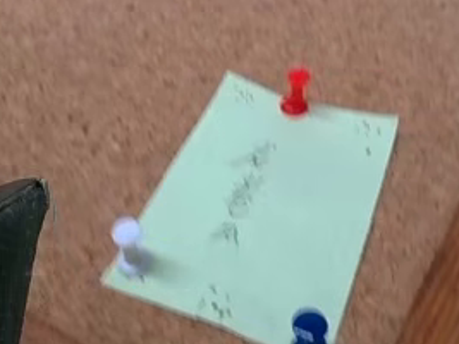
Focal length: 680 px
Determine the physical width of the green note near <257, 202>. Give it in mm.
Approx. 51 mm
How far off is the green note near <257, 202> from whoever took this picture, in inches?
Approx. 6.4 in
